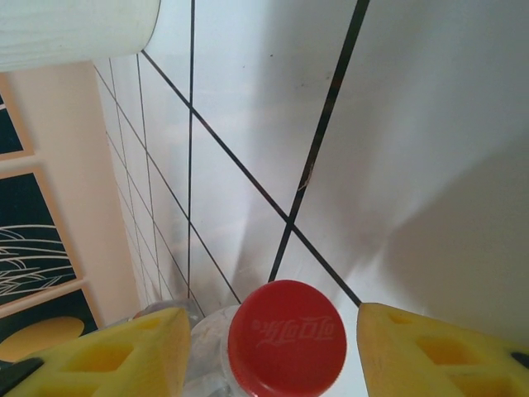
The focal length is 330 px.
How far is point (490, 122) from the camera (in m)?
0.065
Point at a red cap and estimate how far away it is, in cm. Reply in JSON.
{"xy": [287, 343], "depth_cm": 7.6}
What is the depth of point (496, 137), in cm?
6.5
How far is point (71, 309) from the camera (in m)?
0.784
